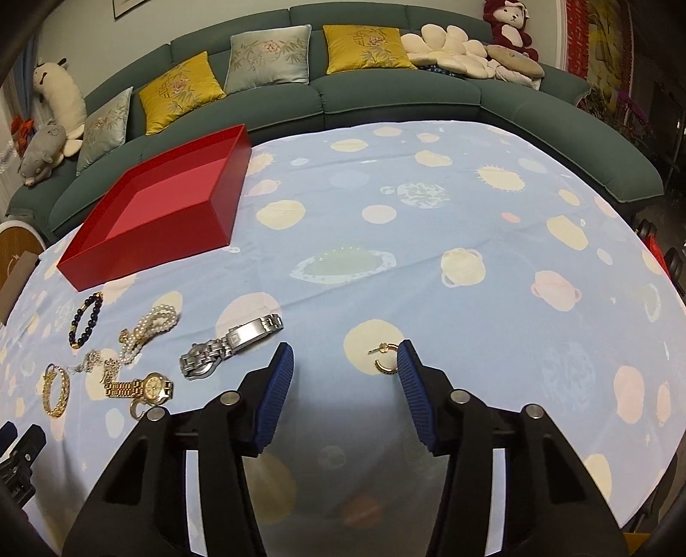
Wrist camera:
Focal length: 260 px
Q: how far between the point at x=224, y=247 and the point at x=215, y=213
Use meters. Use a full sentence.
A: The vector from the point at x=224, y=247 to the point at x=215, y=213 has a length of 0.036 m.
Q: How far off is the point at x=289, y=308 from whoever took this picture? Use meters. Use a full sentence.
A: The depth of the point at x=289, y=308 is 0.169 m.
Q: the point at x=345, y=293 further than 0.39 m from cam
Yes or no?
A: no
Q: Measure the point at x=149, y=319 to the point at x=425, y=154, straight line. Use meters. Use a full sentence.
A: Taking depth into account, the point at x=149, y=319 and the point at x=425, y=154 are 0.345 m apart.
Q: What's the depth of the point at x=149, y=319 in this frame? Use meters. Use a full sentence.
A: In this image, the depth of the point at x=149, y=319 is roughly 0.156 m.
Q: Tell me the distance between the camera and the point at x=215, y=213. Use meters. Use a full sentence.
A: The point at x=215, y=213 lies at roughly 0.191 m from the camera.
